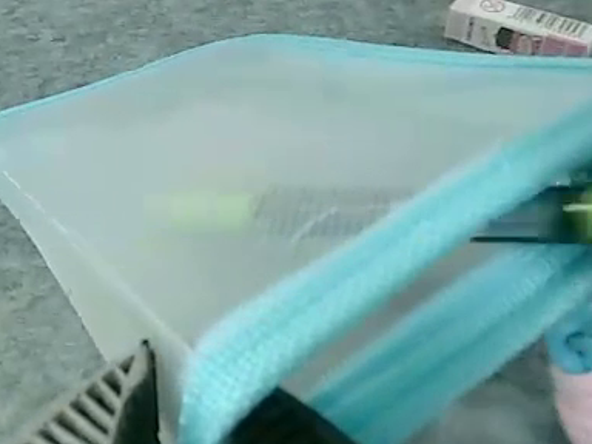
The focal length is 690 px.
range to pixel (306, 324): 0.106 metres
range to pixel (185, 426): 0.103 metres
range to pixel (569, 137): 0.132 metres
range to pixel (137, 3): 0.374 metres
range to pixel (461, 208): 0.119 metres
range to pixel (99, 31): 0.358 metres
